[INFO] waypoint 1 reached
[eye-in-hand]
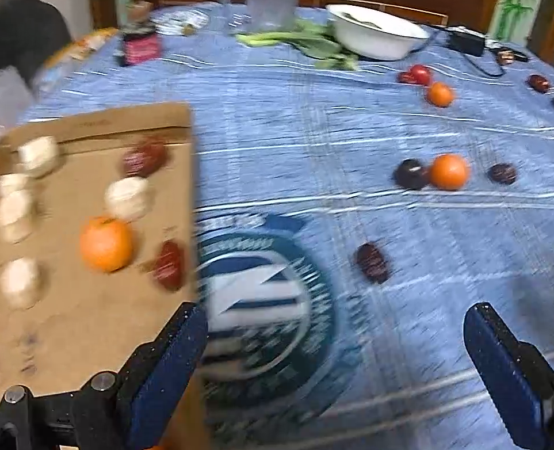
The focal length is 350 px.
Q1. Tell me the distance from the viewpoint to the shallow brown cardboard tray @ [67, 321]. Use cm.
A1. ~18.5 centimetres.

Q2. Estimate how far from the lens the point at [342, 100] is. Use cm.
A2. ~36.6 centimetres.

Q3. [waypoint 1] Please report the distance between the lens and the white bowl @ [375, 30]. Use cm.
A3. ~39.8 centimetres.

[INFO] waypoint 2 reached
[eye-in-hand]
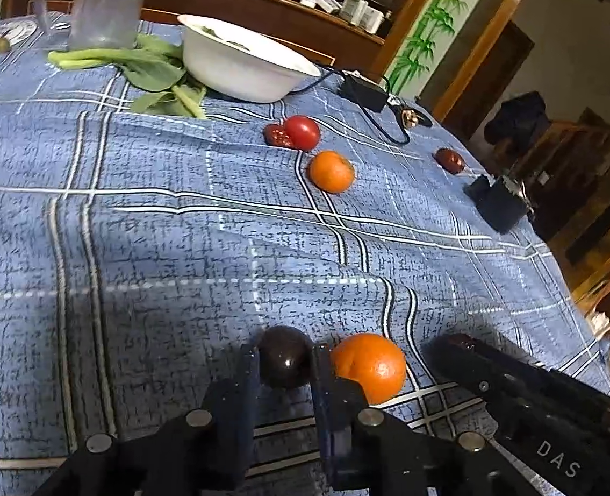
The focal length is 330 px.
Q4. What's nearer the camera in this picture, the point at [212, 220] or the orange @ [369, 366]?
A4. The orange @ [369, 366].

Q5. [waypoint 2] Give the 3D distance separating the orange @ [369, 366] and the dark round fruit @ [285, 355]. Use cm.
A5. ~3.3 centimetres.

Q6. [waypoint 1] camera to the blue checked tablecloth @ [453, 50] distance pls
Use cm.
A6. ~52.1 centimetres.

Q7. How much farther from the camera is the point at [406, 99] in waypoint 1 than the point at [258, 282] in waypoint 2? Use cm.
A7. 23.0 centimetres.

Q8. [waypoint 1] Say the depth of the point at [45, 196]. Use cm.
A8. ~25.5 centimetres.

